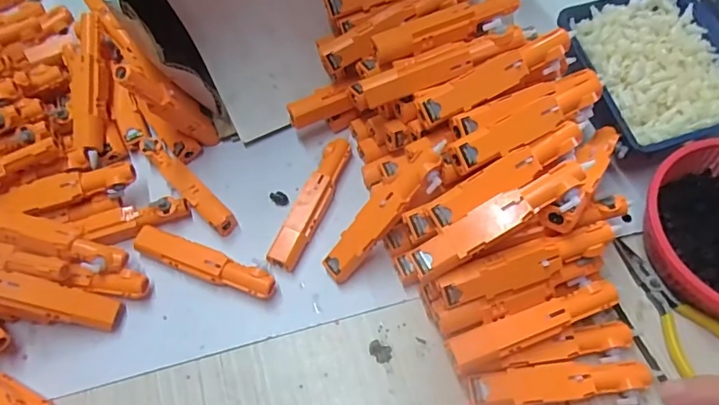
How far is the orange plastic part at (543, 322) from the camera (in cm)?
34.0
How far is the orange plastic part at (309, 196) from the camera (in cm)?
40.6
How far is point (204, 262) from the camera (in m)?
0.375
